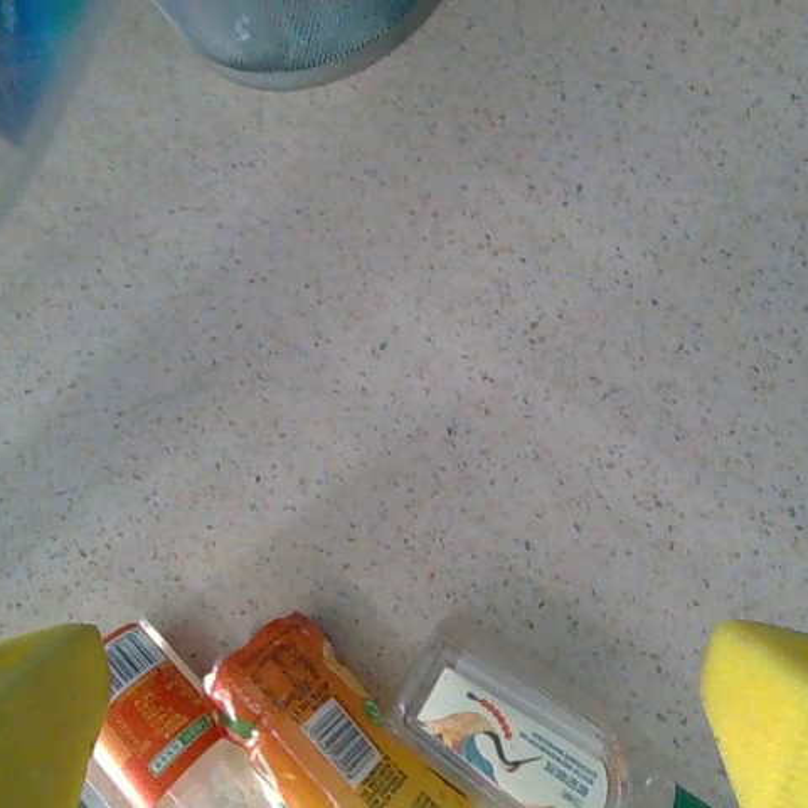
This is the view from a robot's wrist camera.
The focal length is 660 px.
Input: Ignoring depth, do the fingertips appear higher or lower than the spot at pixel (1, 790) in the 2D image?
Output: Higher
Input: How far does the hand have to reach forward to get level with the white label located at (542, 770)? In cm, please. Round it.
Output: 10 centimeters
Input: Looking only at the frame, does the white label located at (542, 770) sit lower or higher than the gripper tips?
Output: Lower
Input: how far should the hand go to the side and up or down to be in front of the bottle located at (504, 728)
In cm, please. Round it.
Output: Right by 4 centimeters / down by 16 centimeters
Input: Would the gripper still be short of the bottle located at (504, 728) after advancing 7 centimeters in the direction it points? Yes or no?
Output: Yes
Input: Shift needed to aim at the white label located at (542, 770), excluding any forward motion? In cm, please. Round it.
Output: Right by 6 centimeters / down by 17 centimeters
